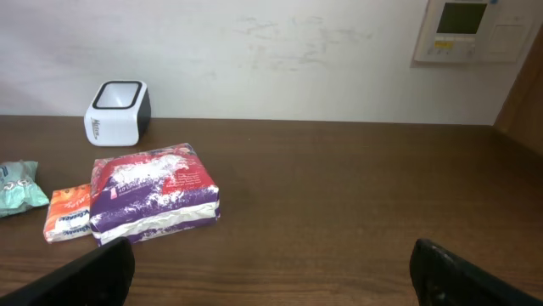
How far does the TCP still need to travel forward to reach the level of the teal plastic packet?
7.3 inches
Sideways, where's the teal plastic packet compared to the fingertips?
Left by 10.9 inches
